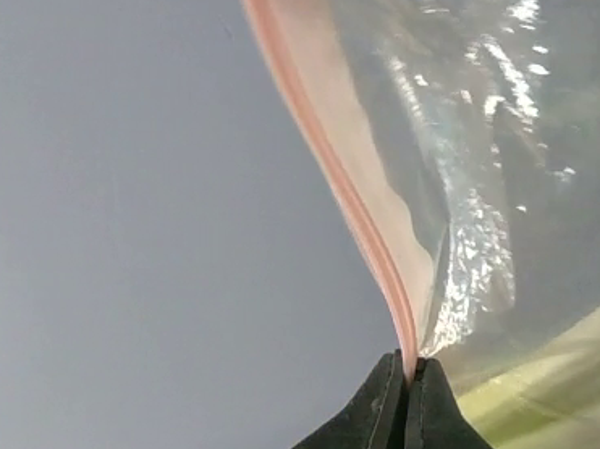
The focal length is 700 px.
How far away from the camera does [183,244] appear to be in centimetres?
64.4

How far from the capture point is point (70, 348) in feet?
2.27

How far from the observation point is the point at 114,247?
655mm

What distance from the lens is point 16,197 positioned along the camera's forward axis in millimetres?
647

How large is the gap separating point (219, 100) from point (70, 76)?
117 mm

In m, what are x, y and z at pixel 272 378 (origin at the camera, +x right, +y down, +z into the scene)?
(-0.024, 0.146, 0.673)

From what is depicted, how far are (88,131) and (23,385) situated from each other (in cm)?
25.6

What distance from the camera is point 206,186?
625 mm

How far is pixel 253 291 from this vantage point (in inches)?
25.50

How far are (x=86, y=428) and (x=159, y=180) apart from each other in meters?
0.26

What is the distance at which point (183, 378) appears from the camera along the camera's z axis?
68.5 cm

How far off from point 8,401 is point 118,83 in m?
0.33

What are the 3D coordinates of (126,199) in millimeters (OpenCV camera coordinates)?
(-143, -20, 639)

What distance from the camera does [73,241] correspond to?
0.66m

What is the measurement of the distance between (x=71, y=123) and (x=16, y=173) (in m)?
0.06

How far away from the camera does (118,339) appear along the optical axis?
685mm

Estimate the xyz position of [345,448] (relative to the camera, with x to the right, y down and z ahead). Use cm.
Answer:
(0.6, 2.8, 8.8)
